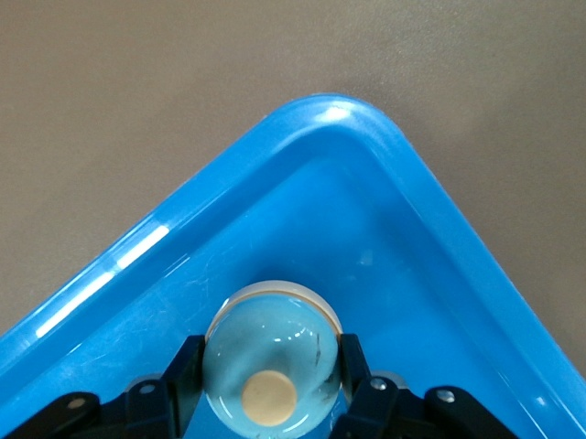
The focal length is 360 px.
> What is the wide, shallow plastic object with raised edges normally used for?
Holding or carrying items
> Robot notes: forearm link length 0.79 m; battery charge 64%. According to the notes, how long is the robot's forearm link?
0.79 m
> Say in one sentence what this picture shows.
A black gripper is positioned around a light-blue rounded object with a cream circle, above a bright blue tray.
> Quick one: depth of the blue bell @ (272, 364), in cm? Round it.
13 cm
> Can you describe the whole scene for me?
A shiny blue tray with a rounded corner rests on a plain brownish-grey surface. At the bottom of the view, two black gripper fingers sit on either side of a glossy light-blue dome with a cream circle on top and a cream rim. Bright reflections show on the tray and the dome.
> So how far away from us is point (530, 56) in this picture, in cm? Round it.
16 cm
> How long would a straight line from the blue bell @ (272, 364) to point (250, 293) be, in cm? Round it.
3 cm
